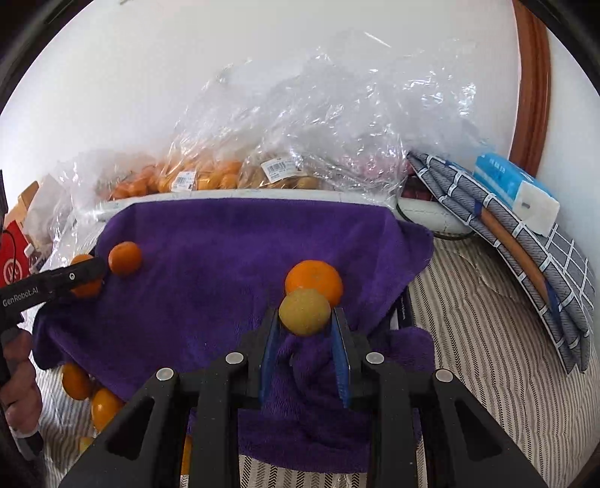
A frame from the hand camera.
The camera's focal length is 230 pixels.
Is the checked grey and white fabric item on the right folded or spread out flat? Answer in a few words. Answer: Folded
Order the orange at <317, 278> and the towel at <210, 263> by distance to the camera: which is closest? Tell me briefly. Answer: Going with the orange.
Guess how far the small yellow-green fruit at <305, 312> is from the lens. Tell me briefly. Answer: I'd estimate 11.4 cm.
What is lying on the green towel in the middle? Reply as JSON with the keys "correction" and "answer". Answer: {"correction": "The towel is purple, not green.", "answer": "Orange fruits are lying on it."}
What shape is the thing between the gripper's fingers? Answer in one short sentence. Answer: It is round, like a ball.
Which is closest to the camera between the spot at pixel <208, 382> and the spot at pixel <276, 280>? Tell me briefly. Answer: It's the spot at pixel <208, 382>.
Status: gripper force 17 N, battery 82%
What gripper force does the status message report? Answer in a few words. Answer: 17 N
